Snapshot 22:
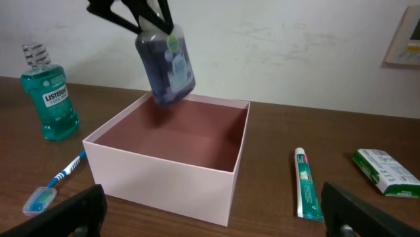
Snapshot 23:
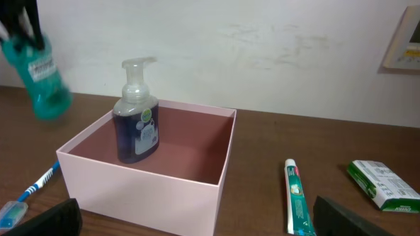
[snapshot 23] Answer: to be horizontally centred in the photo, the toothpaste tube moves left.
